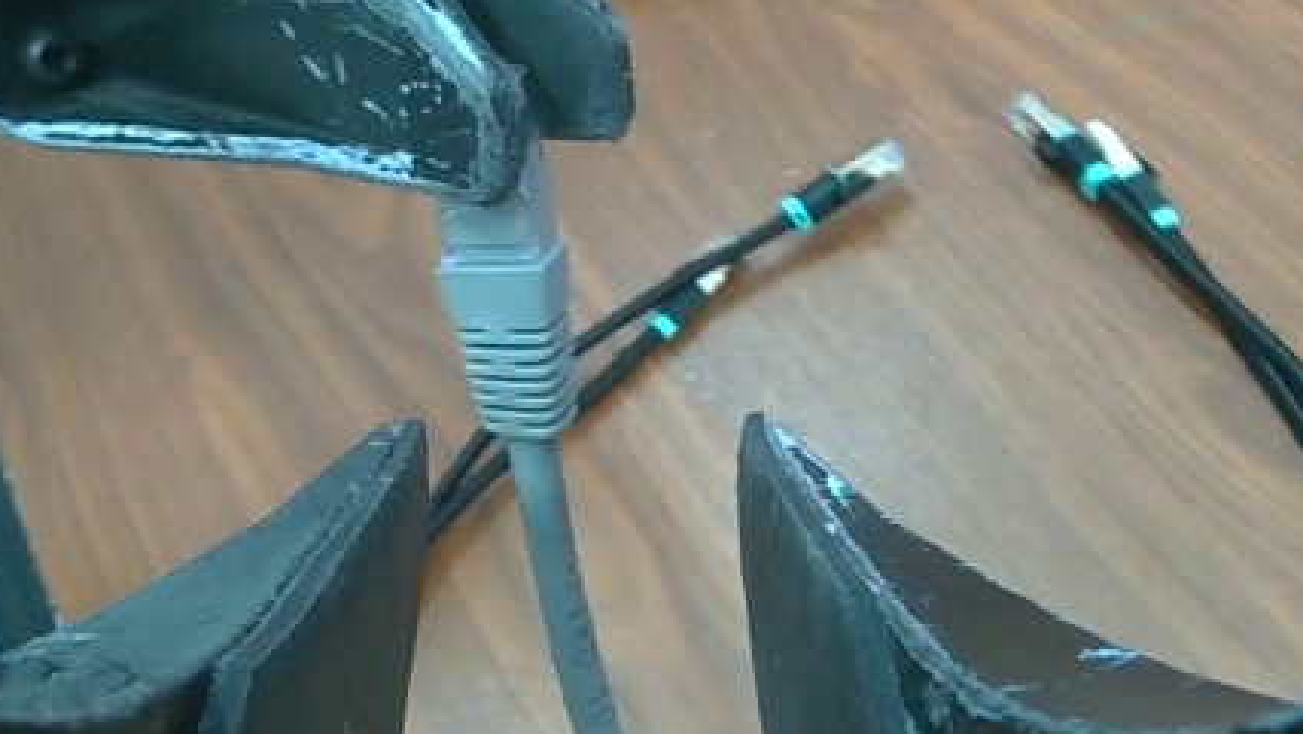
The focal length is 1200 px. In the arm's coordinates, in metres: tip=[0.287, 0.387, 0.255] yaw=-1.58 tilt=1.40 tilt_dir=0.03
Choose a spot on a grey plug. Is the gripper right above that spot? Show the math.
Grey plug: pixel (503, 299)
Spot straight below the gripper: (576, 445)
Error right in the image ≈ -0.001 m
Error up in the image ≈ 0.008 m
Image right, in the arm's axes = (cos(yaw), sin(yaw)) = (cos(-1.58), sin(-1.58)) = (-0.009, -1.000)
Image up, in the arm's axes = (-sin(yaw), cos(yaw)) = (1.000, -0.009)
Move = error right × image right + error up × image up = -0.001 × (-0.009, -1.000) + 0.008 × (1.000, -0.009) = (0.008, 0.001) m
Target = tip + move = (0.287, 0.387) + (0.008, 0.001) = (0.295, 0.388) m
Length of the move = √(0.008² + 0.001²) = 0.008 m
Lined up (within 0.02 m)? 0.008 < 0.02, so yes
